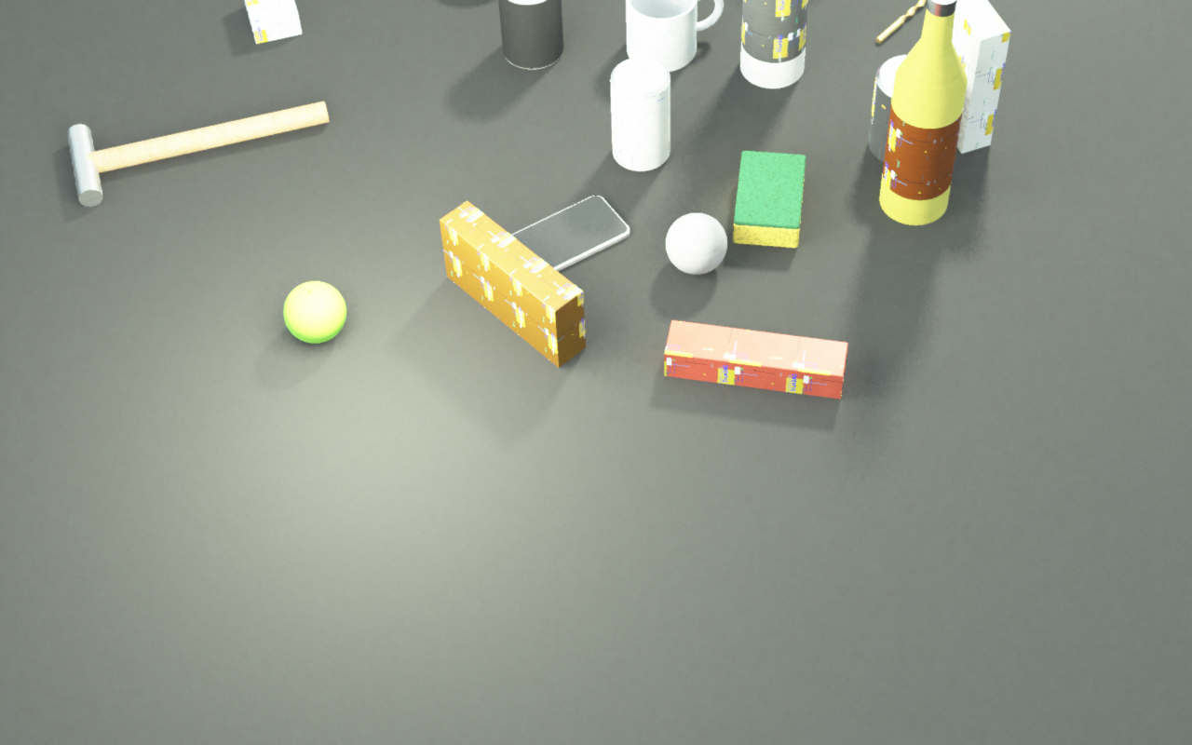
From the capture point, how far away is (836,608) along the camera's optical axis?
1883mm

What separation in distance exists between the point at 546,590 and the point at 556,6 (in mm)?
754

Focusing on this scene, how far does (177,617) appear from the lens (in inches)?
74.70

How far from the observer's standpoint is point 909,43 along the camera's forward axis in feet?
7.780

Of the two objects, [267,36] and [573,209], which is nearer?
[573,209]

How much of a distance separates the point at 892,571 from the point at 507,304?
1.630ft

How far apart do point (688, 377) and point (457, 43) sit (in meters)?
0.590

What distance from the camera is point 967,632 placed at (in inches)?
73.33

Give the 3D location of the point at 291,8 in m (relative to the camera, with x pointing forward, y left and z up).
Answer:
(2.390, 0.371, 0.443)

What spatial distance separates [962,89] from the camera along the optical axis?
2.049m

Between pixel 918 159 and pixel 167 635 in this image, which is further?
pixel 918 159

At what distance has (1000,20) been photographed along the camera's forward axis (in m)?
2.135

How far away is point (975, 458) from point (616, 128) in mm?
560

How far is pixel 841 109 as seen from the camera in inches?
90.72

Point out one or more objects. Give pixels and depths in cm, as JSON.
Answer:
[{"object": "bottle", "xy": [925, 123], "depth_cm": 206.5}, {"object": "box", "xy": [514, 283], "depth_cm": 203.7}]

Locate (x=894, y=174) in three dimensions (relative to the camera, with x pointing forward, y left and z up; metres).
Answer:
(2.144, -0.326, 0.216)

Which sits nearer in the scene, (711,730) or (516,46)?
(711,730)

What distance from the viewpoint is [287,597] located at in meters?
1.908
